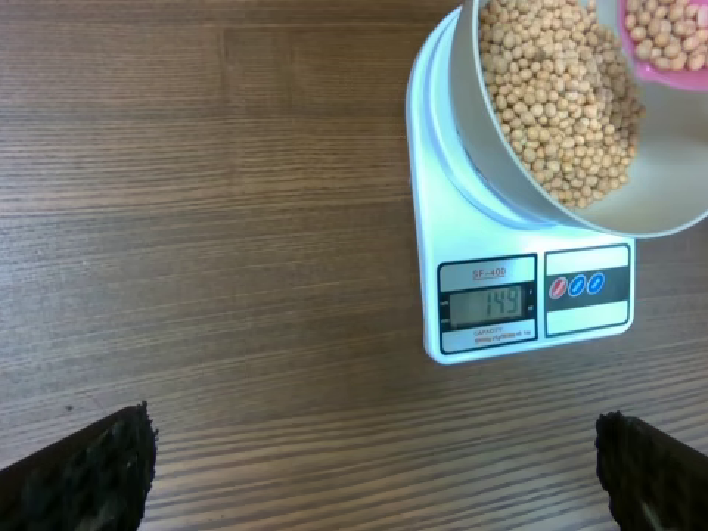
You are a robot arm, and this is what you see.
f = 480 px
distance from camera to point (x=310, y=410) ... 11 in.
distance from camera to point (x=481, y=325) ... 11 in.
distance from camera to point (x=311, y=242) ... 11 in.
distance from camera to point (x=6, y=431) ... 10 in.
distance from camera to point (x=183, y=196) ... 10 in.
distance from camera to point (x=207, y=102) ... 11 in.
